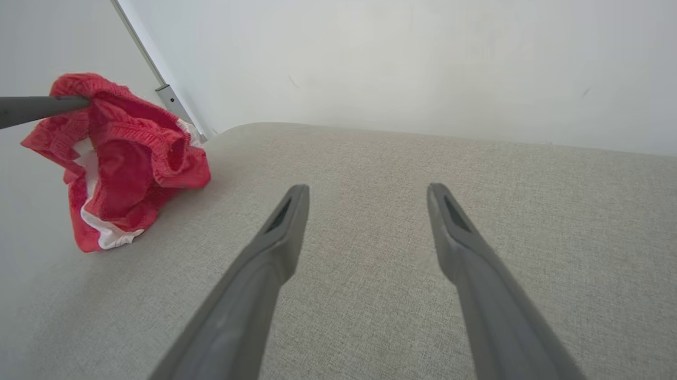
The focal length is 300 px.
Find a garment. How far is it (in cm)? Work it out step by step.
Position in the image: (126, 148)
Endpoints: (74, 74), (154, 219)
Apparent size = √((154 - 74)² + (219 - 74)²) = 166 px
True size ≈ 18.1 cm
Distance from the camera = focal length · true size / apparent size = 300 · 18.1 / 166 = 32.7 cm
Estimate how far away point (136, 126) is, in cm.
30.0
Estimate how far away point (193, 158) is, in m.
0.368
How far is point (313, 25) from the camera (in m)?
0.574
